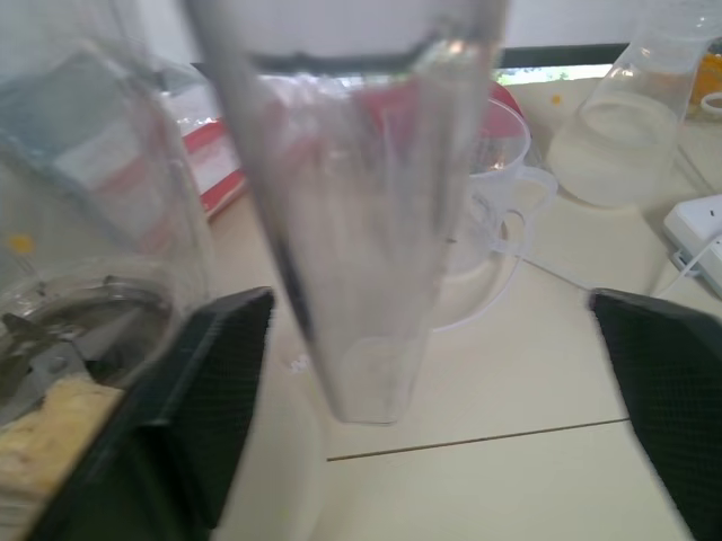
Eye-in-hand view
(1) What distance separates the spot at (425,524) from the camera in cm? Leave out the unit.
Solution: 24.9
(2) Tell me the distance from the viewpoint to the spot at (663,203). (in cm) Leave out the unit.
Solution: 40.1
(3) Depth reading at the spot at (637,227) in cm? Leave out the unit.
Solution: 38.4
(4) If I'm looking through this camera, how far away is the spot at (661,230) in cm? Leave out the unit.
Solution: 38.0
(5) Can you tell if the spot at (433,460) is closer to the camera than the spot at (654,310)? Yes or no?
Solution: no
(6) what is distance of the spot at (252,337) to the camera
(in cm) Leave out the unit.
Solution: 8.5
